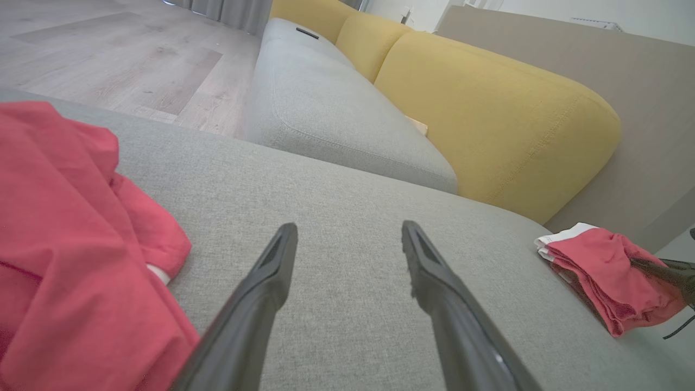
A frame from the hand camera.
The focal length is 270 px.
- depth check: the wooden floor at (108, 70) vs the garment at (608, 271), which is farther
Format: JSON
- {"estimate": "wooden floor"}
- How far does the camera sit from the point at (339, 251), in cm? No need to be exact. Format: JSON
- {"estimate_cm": 23}
- Which has the lower depth value, the point at (280, 342) or the point at (632, 151)? Format: JSON
- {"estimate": "point at (280, 342)"}
